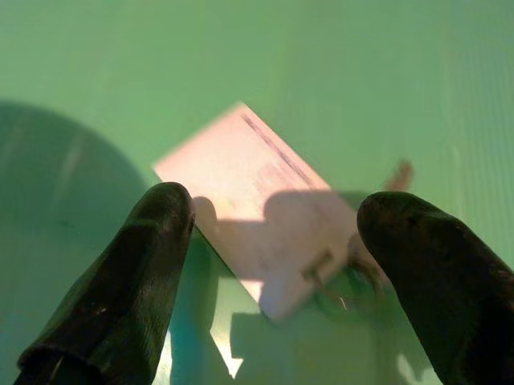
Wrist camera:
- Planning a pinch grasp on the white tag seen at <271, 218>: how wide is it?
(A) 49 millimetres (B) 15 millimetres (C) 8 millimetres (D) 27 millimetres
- A
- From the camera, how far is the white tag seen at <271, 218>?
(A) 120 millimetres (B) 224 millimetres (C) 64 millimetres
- A
